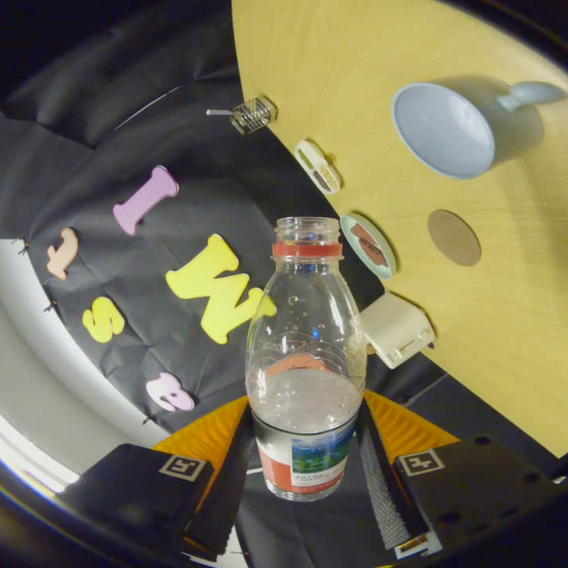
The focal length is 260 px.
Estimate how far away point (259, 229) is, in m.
0.81
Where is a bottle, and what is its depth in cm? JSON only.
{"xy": [306, 356], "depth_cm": 9.9}
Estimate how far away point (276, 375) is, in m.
0.10
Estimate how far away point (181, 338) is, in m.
0.92
